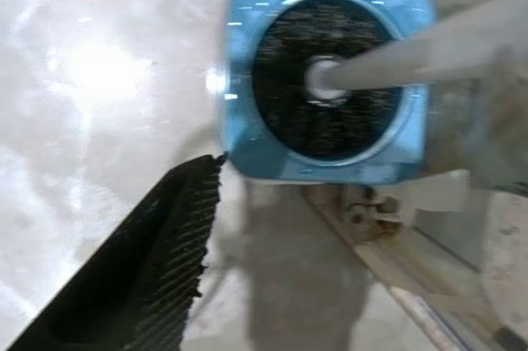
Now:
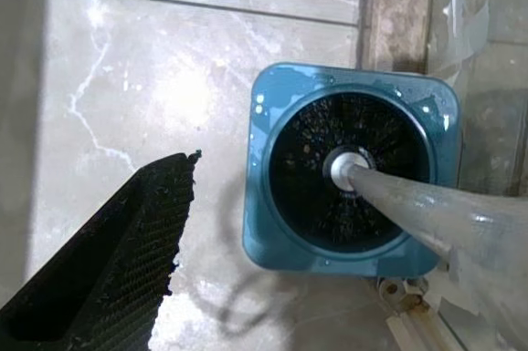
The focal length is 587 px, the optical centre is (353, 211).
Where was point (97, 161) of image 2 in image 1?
[44, 97]
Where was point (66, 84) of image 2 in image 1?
[5, 13]
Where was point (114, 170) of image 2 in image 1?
[64, 107]
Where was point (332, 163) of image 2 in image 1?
[309, 71]
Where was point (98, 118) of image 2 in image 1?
[42, 50]
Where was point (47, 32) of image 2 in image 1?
out of view
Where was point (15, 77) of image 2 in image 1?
out of view
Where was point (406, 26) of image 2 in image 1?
out of view
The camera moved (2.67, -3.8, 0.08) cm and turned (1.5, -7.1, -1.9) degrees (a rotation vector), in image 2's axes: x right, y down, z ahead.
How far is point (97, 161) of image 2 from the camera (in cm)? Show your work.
In image 1: (44, 97)
Lens distortion: small
Corrected for the turn = (44, 97) rotated by (-1.5, 7.1, 1.9) degrees = (136, 110)
Parallax in y = 110 − 161 = -51 px
Pixels from centre = 110 − 211 = -101 px
Depth = (focal length × move down − pixels from centre × move ahead) / parallax = (587 × (-3.8) − (-101) × 0.08) / (-51) = (-2230.6 − (-8.08)) / (-51) = -2222.52 / (-51) = 43.6 cm
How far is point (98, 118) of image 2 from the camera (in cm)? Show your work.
In image 1: (42, 50)
Lens distortion: small
Corrected for the turn = (42, 50) rotated by (-1.5, 7.1, 1.9) degrees = (136, 66)
Parallax in y = 66 − 118 = -52 px
Pixels from centre = 66 − 211 = -145 px
Depth = (focal length × move down − pixels from centre × move ahead) / parallax = (587 × (-3.8) − (-145) × 0.08) / (-52) = (-2230.6 − (-11.6)) / (-52) = -2219 / (-52) = 42.7 cm
